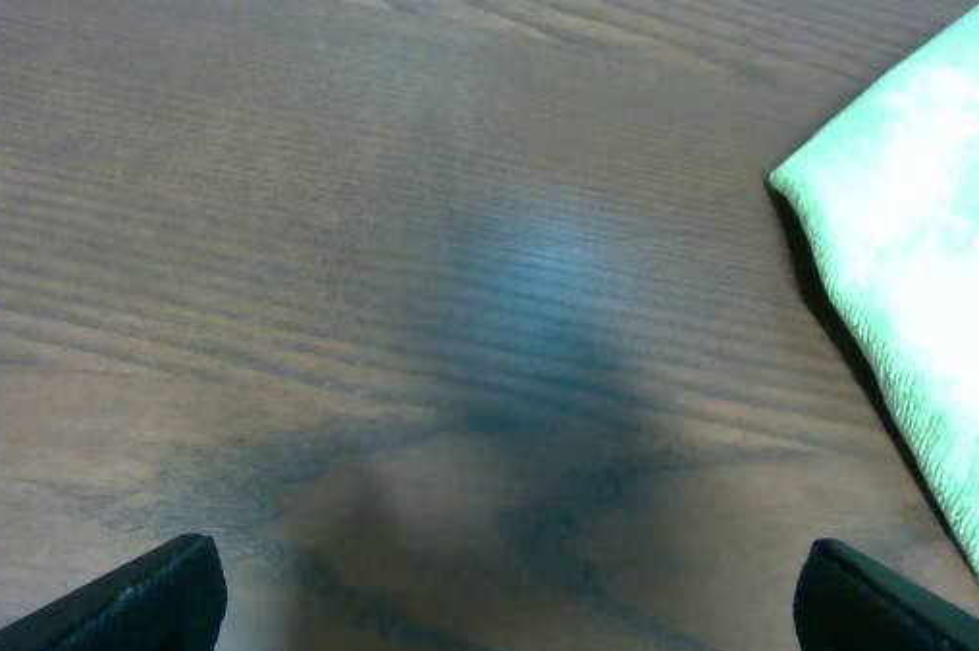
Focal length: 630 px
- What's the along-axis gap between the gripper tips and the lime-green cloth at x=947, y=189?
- 19.6 centimetres
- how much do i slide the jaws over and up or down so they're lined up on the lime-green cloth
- right 18.8 centimetres, up 1.7 centimetres
